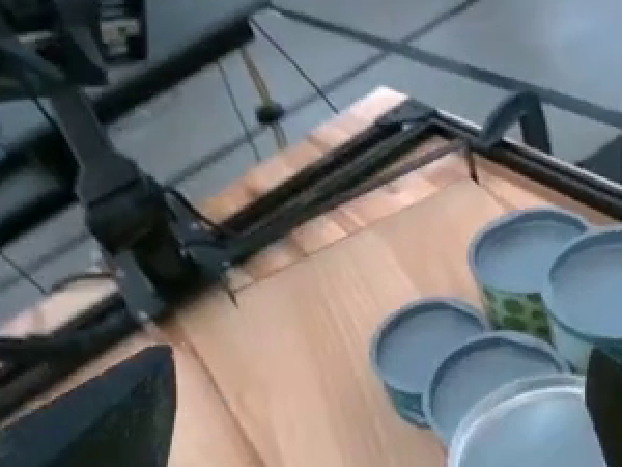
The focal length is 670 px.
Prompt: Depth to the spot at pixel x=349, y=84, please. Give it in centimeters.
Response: Maybe 309.4 centimeters.

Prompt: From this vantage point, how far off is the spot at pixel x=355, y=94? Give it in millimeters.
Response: Roughly 2969 millimeters from the viewpoint.

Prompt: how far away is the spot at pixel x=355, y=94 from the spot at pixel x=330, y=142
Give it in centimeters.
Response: Estimated: 210.2 centimeters.

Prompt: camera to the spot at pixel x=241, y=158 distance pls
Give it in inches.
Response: Roughly 111.0 inches from the viewpoint.

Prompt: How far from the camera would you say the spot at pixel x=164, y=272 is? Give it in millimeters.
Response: The spot at pixel x=164, y=272 sits about 758 millimeters away.

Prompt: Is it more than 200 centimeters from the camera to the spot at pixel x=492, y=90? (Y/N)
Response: Y

